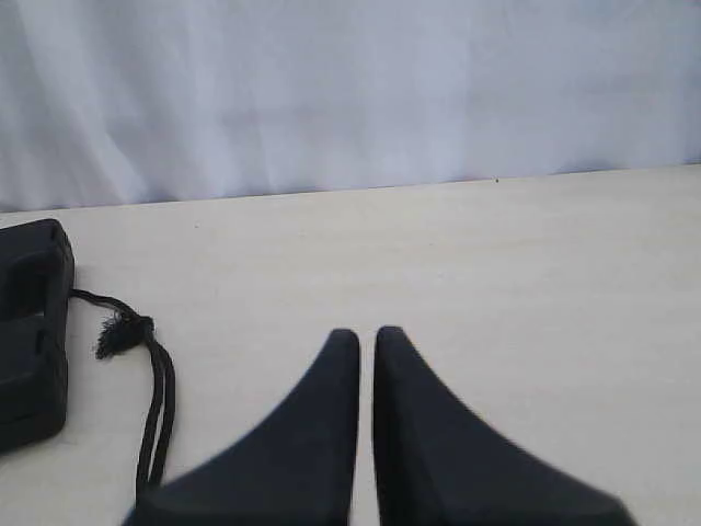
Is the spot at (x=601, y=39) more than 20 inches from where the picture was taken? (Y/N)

Y

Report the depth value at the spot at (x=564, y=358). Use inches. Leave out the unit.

16

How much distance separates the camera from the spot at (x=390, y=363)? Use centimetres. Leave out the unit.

10

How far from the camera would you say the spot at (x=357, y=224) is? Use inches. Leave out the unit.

25

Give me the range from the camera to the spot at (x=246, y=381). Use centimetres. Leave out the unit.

42

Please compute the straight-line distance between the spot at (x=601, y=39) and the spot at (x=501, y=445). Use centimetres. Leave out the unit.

66

